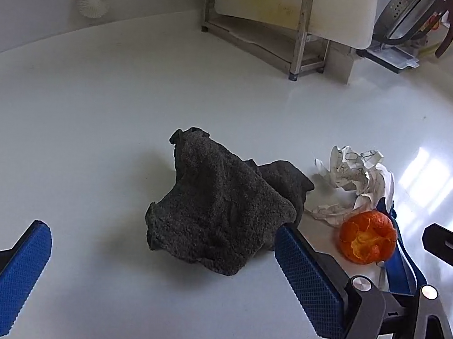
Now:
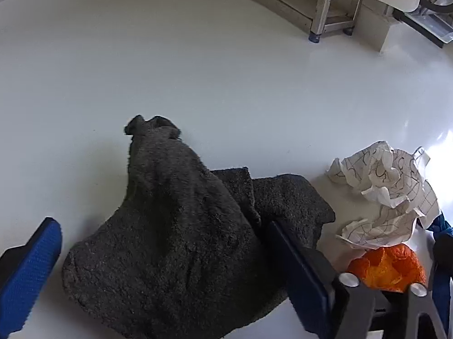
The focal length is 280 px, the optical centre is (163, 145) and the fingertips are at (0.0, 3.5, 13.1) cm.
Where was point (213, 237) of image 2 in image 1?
[240, 190]
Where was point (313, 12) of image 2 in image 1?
[291, 57]
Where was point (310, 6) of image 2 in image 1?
[289, 52]
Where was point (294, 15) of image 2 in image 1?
[276, 60]
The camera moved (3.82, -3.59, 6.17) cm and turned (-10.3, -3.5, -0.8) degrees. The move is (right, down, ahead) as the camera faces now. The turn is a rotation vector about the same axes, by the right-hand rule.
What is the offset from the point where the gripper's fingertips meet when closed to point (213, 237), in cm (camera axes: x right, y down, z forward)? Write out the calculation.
Match in image 1: (240, 190)
Lens distortion: small
Corrected for the turn = (240, 190) rotated by (10.3, 3.5, 0.8) degrees = (257, 141)
Disparity in y = 141 - 237 = -96 px
Pixels from centre = 141 - 145 = -4 px
Depth = (focal length · move down - pixels from centre · move ahead) / disparity = (280 · (-3.59) - (-4) · 6.17) / (-96) = (-1005.2 - (-24.68)) / (-96) = -980.52 / (-96) = 10.2 cm
Right of the camera = (x - centre x) · depth / focal length = (213 - 163) · 10.2 / 280 = 1.8 cm
Down from the camera = (y - centre y) · depth / focal length = (237 - 145) · 10.2 / 280 = 3.4 cm
From the fingertips = (right, down, depth) - fingertips = (1.8, 3.4, 10.2) - (0.0, 3.5, 13.1) = (1.8, -0.1, -2.9) cm
Between the fingers? maybe
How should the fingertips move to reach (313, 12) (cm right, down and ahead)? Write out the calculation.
Match in image 1: (291, 57)
Lens distortion: too large to triangulate
Estimated depth ≈ 23.5 cm
Right of the camera ≈ 15.5 cm
Down from the camera ≈ -13.8 cm
From the fingertips = (right, down, depth) - fingertips = (15.5, -13.8, 23.5) - (0.0, 3.5, 13.1) = (15.5, -17.3, 10.4) cm
Between the fingers? no
